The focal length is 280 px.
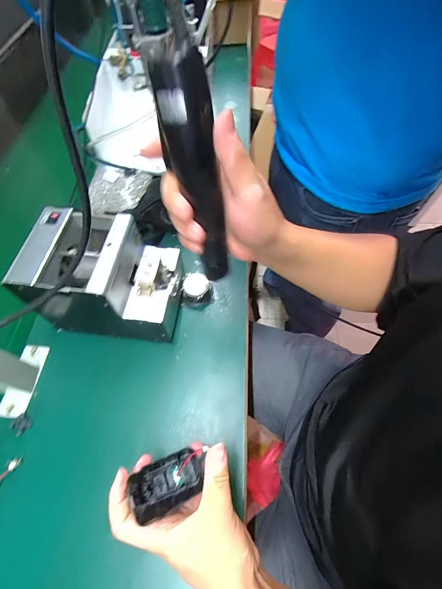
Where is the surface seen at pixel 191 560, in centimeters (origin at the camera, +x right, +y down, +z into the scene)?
(-2.5, 22.6, 24.2)

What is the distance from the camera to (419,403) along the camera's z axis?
0.25 meters

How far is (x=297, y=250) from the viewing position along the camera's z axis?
29.0 centimetres

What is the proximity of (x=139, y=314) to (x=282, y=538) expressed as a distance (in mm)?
436

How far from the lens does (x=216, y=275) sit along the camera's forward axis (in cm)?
31.4

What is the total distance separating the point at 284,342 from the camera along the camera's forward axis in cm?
57.0

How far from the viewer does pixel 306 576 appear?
16.25 inches

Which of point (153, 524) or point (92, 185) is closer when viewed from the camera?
point (153, 524)

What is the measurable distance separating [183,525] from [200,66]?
364 millimetres

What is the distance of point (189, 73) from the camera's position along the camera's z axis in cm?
18.4

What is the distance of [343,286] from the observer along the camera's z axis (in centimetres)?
34.9

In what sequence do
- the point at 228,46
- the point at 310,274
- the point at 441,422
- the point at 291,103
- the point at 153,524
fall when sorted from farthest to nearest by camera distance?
1. the point at 228,46
2. the point at 291,103
3. the point at 310,274
4. the point at 153,524
5. the point at 441,422

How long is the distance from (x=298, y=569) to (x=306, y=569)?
0.01 meters

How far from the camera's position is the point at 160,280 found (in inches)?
15.63

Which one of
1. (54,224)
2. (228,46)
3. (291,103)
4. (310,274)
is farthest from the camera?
(228,46)

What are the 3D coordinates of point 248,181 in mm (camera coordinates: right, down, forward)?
(23, -91, 229)

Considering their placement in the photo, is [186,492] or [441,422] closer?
[441,422]

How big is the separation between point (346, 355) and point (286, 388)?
0.13 m

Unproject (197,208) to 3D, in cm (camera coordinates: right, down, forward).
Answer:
(-2.1, -7.8, 25.6)

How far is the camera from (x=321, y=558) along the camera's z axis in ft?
1.28

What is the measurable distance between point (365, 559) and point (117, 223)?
0.47 m

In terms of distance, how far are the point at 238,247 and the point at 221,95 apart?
0.67 metres

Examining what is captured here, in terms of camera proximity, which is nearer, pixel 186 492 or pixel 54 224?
pixel 186 492
